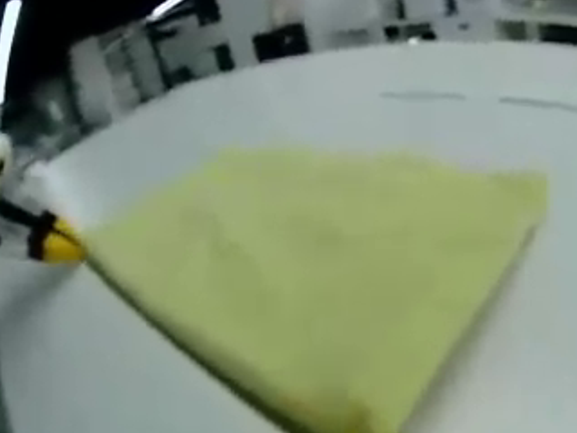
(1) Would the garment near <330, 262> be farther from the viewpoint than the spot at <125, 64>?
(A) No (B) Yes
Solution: (A) No
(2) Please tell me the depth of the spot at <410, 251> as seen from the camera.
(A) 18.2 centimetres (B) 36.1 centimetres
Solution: (A) 18.2 centimetres
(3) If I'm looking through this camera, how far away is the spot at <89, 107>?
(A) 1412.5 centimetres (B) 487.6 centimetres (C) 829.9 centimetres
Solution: (B) 487.6 centimetres
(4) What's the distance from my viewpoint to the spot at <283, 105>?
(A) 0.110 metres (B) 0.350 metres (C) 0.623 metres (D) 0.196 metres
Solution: (C) 0.623 metres
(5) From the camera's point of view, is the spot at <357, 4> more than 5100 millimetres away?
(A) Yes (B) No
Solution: (B) No
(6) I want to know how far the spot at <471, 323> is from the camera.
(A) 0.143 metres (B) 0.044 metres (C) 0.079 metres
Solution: (A) 0.143 metres
